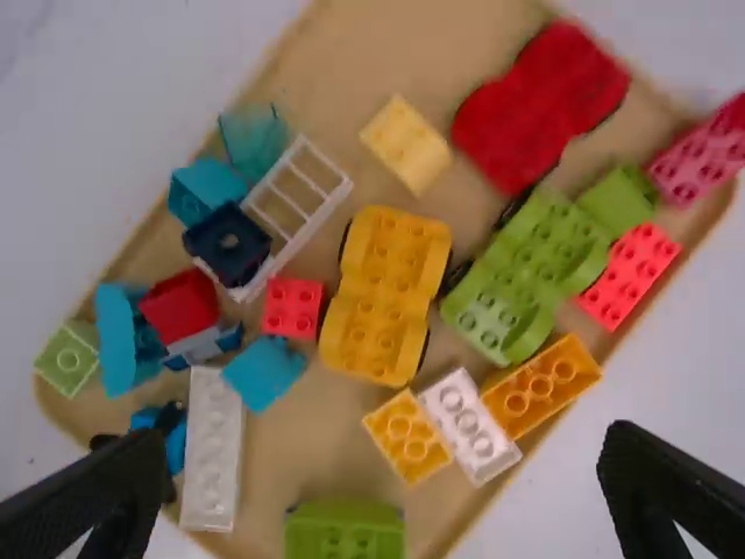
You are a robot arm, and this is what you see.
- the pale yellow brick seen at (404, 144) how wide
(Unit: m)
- A grasp on the pale yellow brick seen at (404, 144) requires a jaw opening of about 0.035 m.
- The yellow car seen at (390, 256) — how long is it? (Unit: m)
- The estimated length of the yellow car seen at (390, 256) is 0.096 m.
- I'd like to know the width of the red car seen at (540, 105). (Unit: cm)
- The red car seen at (540, 105) measures 5.2 cm across.
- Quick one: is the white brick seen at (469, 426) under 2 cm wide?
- no
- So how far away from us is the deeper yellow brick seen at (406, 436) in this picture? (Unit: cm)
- The distance from the camera to the deeper yellow brick seen at (406, 436) is 25.7 cm.
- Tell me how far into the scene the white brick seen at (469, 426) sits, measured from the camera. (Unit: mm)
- The distance from the camera to the white brick seen at (469, 426) is 267 mm.
